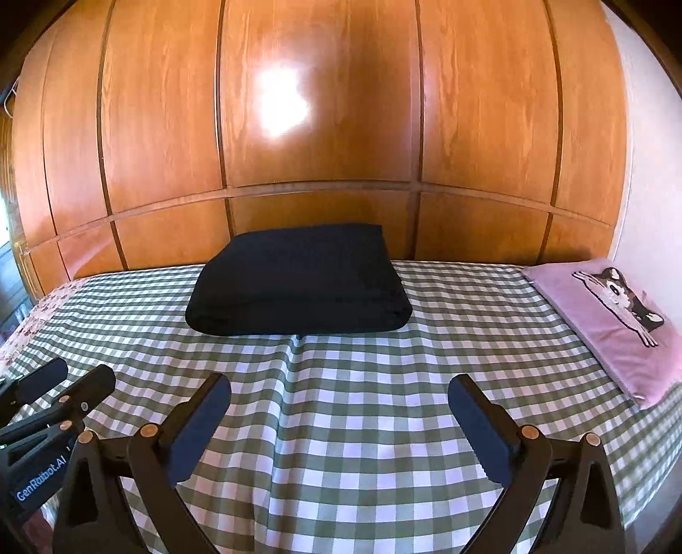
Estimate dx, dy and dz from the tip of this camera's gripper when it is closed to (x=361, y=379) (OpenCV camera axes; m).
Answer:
(0.023, 0.051, 0.137)

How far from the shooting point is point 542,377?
24.7 centimetres

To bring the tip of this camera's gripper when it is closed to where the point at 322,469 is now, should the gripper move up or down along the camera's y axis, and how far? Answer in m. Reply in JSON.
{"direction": "down", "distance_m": 0.104}

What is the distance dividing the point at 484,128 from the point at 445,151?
110 millimetres

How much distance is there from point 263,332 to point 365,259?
0.168 metres

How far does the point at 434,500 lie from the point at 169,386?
300 millimetres

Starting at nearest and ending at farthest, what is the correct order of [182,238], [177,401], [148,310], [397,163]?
[177,401], [148,310], [397,163], [182,238]

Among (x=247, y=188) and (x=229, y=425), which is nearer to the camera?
(x=229, y=425)

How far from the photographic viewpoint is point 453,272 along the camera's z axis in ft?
1.558

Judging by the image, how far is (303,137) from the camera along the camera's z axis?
1.399 feet

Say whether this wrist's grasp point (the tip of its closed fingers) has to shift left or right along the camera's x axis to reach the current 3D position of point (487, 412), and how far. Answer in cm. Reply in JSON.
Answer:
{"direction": "right", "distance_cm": 5.0}

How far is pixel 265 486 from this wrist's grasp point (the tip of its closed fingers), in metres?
0.129

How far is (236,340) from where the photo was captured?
319 mm

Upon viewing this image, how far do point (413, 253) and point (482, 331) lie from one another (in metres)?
0.270

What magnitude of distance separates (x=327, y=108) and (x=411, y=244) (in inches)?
12.99

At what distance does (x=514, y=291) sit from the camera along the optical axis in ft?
1.365

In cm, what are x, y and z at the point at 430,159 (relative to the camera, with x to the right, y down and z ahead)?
(18.0, -26.9, 44.2)

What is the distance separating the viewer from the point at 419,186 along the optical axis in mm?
475

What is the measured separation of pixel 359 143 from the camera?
1.423 feet

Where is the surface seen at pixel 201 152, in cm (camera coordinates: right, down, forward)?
(-28.5, -29.9, 43.0)

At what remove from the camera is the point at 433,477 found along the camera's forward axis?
6.51 inches

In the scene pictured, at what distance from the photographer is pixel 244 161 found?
449mm

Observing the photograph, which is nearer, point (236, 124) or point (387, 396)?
point (387, 396)

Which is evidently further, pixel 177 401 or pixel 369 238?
pixel 369 238

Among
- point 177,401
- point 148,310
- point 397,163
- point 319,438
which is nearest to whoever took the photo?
point 319,438

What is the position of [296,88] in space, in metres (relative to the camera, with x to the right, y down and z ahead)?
(-0.079, -0.386, 0.371)

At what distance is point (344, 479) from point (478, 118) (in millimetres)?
613
